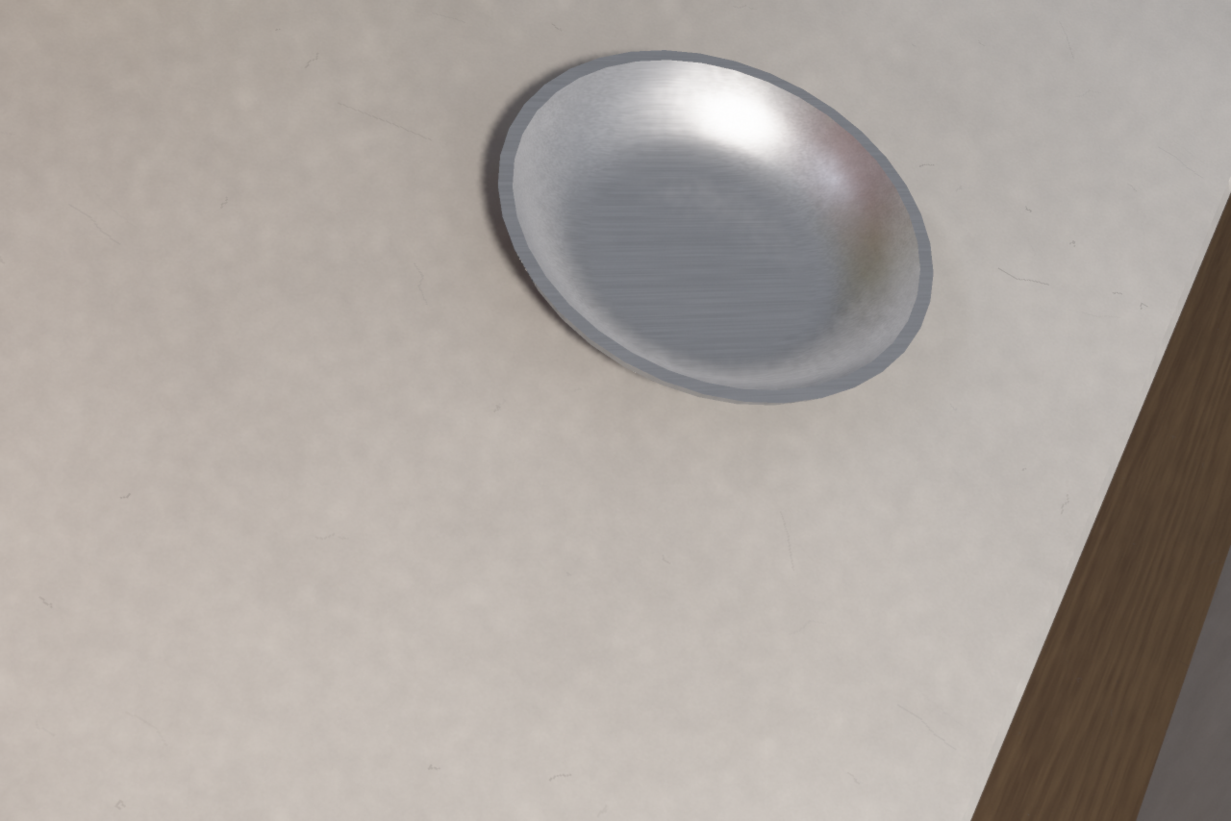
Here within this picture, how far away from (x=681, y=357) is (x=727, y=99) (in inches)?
2.69

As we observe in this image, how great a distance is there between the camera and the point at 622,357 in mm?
356

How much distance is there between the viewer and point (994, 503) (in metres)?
0.386

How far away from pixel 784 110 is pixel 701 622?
12.6 centimetres

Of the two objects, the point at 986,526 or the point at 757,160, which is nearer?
the point at 986,526

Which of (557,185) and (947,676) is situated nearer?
(947,676)

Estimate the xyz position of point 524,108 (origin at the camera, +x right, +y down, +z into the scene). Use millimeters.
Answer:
(-19, -63, 387)

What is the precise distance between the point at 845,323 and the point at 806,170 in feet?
0.134

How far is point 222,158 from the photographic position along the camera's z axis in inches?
15.06

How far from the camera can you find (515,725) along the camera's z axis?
327 millimetres

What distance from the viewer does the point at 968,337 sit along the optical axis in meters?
0.411

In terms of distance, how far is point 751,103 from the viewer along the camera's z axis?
414mm

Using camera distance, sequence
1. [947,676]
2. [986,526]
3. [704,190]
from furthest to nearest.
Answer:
[704,190]
[986,526]
[947,676]

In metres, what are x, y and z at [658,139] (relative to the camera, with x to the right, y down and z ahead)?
(0.009, -0.060, 0.411)

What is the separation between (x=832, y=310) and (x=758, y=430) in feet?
0.116

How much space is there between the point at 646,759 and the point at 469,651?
3.7 cm

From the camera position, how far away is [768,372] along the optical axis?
382mm

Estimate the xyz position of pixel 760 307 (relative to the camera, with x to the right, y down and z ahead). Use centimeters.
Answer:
(3.1, -2.2, 39.4)

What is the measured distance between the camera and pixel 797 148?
414 millimetres

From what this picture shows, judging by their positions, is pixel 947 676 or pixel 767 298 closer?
pixel 947 676

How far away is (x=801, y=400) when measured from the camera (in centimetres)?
36.2

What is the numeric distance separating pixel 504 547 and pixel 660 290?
2.84 inches

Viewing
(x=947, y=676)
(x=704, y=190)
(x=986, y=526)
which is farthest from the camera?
(x=704, y=190)
